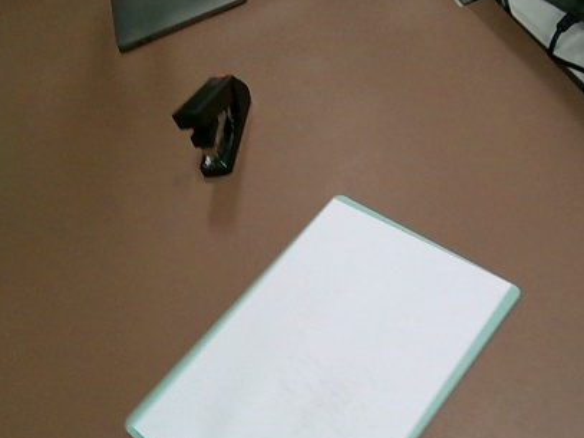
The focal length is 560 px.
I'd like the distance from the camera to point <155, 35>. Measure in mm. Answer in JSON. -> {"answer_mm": 906}
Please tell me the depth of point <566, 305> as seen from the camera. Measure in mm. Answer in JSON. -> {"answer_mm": 447}
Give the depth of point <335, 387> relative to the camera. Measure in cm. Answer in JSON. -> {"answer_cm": 46.6}
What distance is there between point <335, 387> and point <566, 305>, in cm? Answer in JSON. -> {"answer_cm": 21.1}
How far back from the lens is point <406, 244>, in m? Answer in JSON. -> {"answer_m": 0.535}
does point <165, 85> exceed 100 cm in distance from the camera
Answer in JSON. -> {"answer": false}
